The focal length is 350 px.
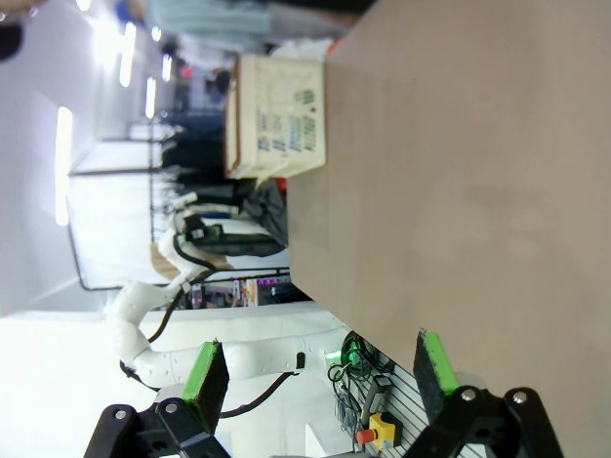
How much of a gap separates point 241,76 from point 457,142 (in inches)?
20.64

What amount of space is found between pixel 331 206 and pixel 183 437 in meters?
0.724

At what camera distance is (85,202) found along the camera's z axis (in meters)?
2.132

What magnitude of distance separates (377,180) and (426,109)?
0.171 meters

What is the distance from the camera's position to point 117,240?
227.4 cm

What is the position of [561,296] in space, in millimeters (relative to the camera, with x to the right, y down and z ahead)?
(221, 58, 249)

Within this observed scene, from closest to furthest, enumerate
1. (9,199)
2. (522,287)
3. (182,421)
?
1. (182,421)
2. (522,287)
3. (9,199)

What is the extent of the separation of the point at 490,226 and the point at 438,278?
0.114 m

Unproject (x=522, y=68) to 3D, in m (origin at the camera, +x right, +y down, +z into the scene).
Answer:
(0.208, -0.154, 0.274)

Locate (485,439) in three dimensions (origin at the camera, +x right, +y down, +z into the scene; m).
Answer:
(0.056, 0.066, 0.088)

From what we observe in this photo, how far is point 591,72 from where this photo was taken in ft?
0.658

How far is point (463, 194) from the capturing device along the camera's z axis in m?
0.381

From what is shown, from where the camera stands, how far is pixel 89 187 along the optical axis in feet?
6.894

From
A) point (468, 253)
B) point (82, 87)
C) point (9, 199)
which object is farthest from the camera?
point (82, 87)

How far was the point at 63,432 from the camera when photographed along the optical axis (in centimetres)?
143.0

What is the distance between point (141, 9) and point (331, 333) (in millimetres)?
1772

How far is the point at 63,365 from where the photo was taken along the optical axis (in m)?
1.530

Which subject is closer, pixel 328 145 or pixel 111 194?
pixel 328 145

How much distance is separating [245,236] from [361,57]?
5.065 feet

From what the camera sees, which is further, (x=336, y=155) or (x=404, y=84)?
(x=336, y=155)

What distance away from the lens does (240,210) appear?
205.8 cm

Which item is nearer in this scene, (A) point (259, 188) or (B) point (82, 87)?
(A) point (259, 188)

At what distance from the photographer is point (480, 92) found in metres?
0.336
